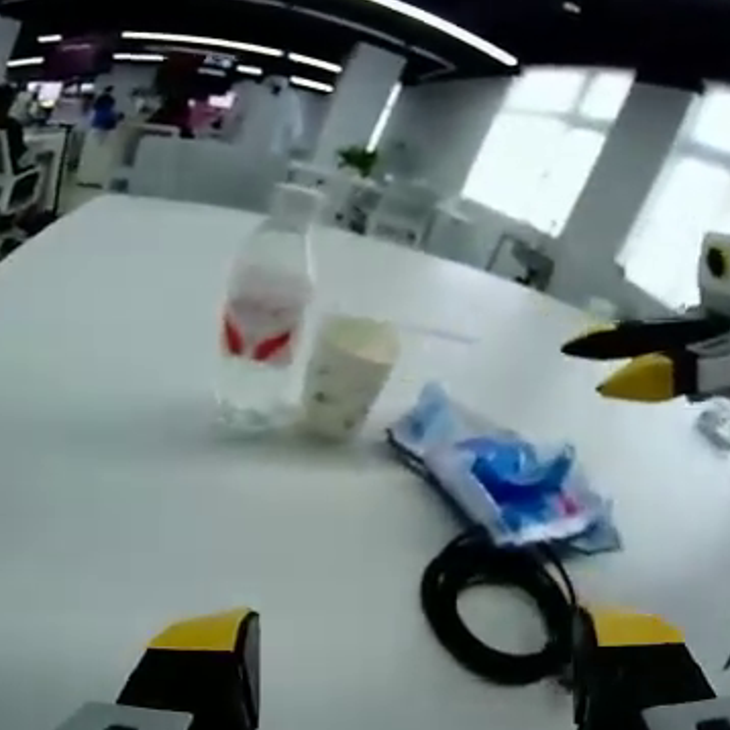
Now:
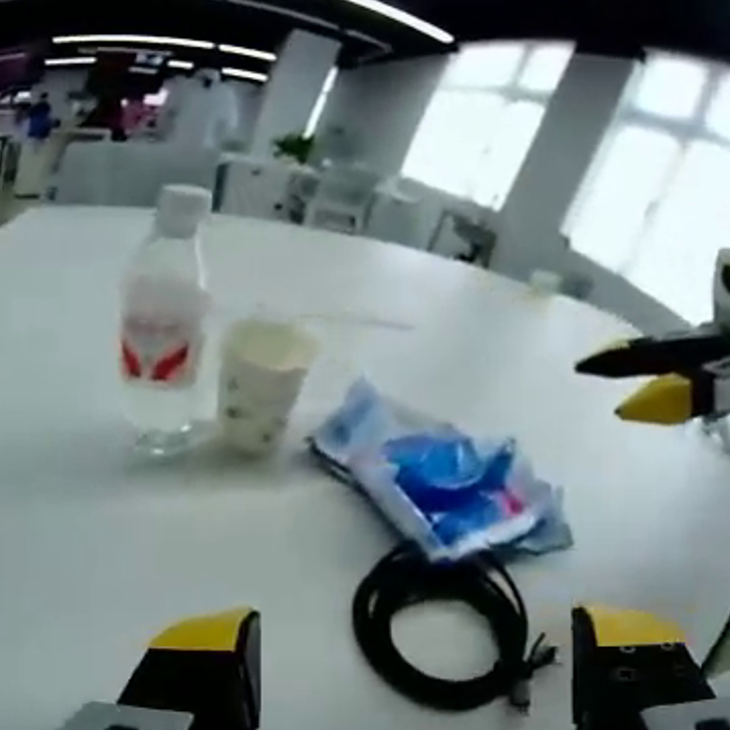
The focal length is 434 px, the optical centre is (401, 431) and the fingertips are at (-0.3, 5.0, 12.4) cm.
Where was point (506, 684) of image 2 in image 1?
[554, 665]
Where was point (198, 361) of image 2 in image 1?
[296, 347]
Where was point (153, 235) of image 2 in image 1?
[264, 227]
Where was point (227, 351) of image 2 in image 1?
[320, 341]
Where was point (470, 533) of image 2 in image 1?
[531, 525]
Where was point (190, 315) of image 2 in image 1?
[297, 302]
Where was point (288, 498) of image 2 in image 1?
[366, 481]
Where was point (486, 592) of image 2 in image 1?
[540, 582]
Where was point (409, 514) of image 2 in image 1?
[482, 500]
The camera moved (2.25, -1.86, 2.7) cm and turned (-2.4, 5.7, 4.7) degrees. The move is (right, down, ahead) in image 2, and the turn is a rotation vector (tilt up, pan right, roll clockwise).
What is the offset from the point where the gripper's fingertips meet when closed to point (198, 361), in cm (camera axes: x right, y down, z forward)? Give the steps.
Match in image 1: (296, 347)
Lens distortion: too large to triangulate
Depth ≈ 25.0 cm
Right of the camera ≈ -12.8 cm
Down from the camera ≈ -4.4 cm
Offset = (right, down, depth) - fingertips = (-12.8, -4.4, 25.0) - (-0.3, 5.0, 12.4) = (-12.5, -9.4, 12.6) cm
If I closed now, would that point be between the fingertips? no
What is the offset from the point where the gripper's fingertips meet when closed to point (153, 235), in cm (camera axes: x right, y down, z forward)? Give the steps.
Match in image 1: (264, 227)
Lens distortion: too large to triangulate
Depth ≈ 19.7 cm
Right of the camera ≈ -13.9 cm
Down from the camera ≈ -11.0 cm
Offset = (right, down, depth) - fingertips = (-13.9, -11.0, 19.7) - (-0.3, 5.0, 12.4) = (-13.6, -16.0, 7.3) cm
If I closed now, would that point be between the fingertips? no
